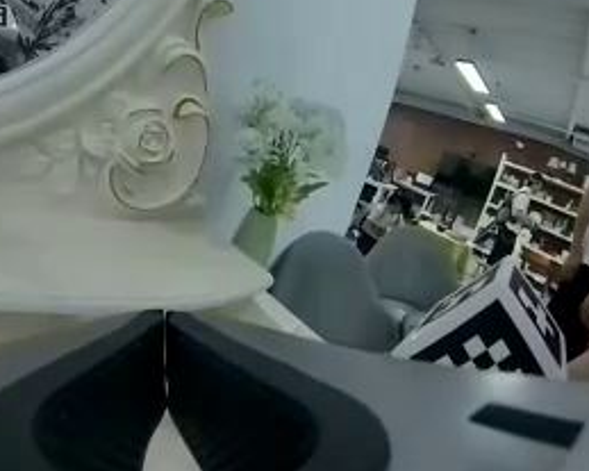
[request] Point (287, 319) closer than 800 mm to the lens? (Y/N)
[reply] Y
[request] From point (1, 39), how far is point (178, 151)? Answer in mm. Answer in a sentence.
[reply] They're about 210 mm apart.
[request] How far apart, point to point, are point (378, 126) and point (69, 73)? Answer in mm. Answer in a sentence.
[reply] I'd say 733 mm.
